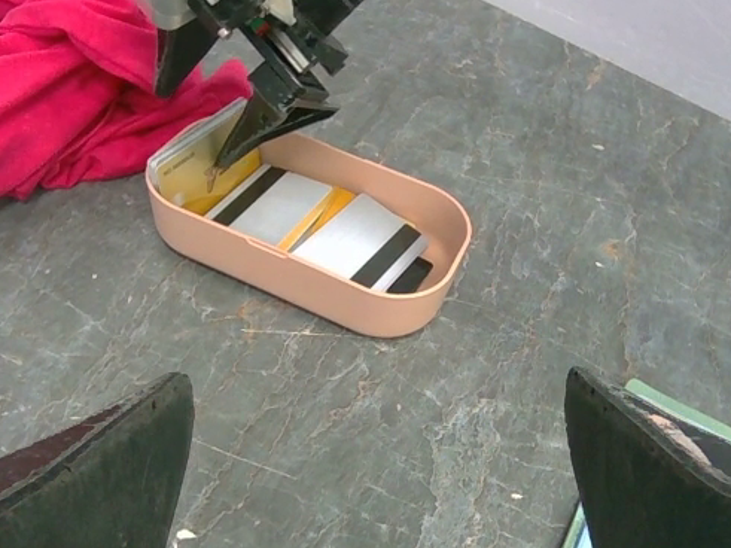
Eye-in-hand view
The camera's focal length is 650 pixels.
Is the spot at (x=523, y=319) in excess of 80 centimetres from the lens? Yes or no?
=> no
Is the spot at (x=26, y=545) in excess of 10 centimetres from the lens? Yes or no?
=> no
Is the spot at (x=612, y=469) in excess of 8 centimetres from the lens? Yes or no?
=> yes
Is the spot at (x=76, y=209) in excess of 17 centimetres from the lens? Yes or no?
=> yes
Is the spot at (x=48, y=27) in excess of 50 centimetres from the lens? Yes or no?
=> no
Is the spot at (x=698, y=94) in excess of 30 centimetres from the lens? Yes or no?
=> yes
